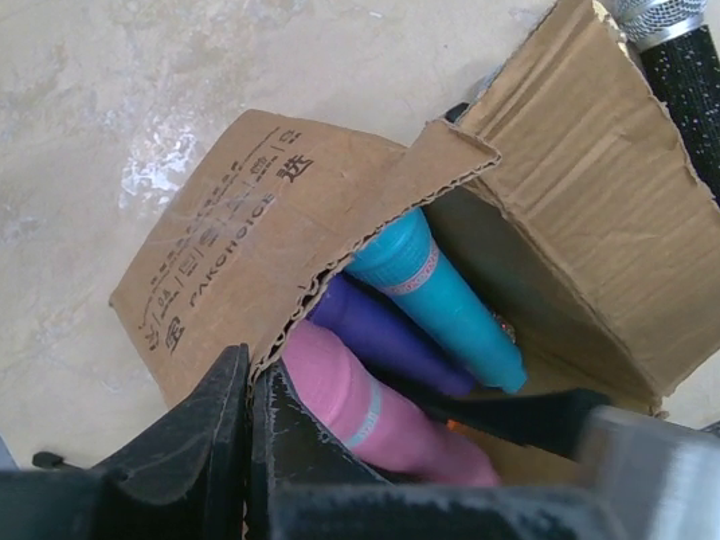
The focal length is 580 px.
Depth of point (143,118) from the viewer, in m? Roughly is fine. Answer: 0.42 m
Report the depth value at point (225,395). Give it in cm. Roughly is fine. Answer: 10 cm
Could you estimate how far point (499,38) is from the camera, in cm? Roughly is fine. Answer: 42 cm
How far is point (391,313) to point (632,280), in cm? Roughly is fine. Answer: 11 cm
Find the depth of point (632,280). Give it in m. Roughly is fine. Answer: 0.26 m
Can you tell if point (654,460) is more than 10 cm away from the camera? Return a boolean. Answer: true
